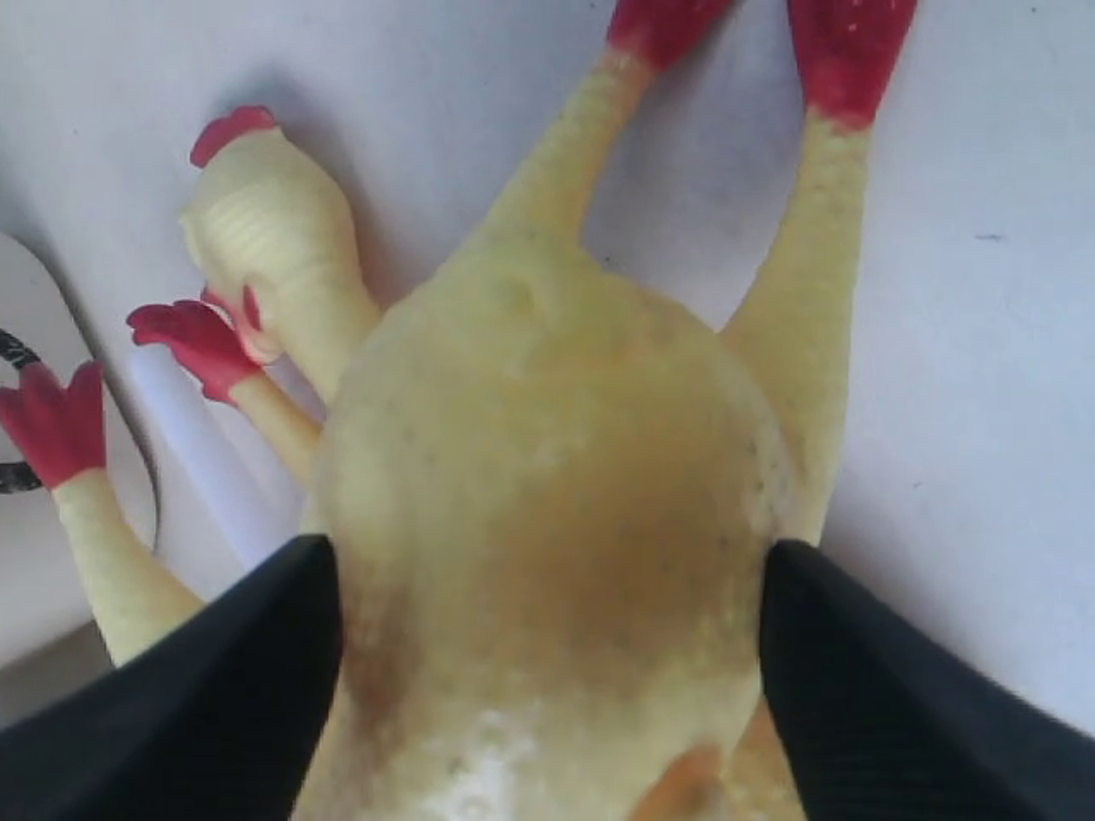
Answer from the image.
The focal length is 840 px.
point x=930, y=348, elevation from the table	0.0 centimetres
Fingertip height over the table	10.3 centimetres
